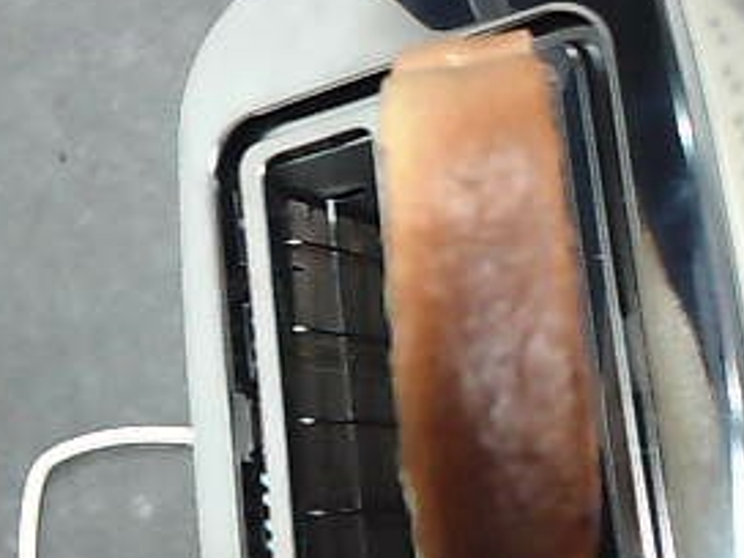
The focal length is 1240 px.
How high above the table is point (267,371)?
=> Its height is 0.180 metres.
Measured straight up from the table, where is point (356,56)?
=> Its height is 0.180 metres.
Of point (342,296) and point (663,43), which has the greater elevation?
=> Point (663,43) is higher.
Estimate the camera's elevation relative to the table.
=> The camera is at 0.437 metres.
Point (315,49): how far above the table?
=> Its height is 0.180 metres.
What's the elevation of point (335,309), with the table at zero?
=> It's 0.150 metres up.
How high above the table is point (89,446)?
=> Its height is 0.000 metres.
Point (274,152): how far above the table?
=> Its height is 0.177 metres.
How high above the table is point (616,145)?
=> Its height is 0.185 metres.
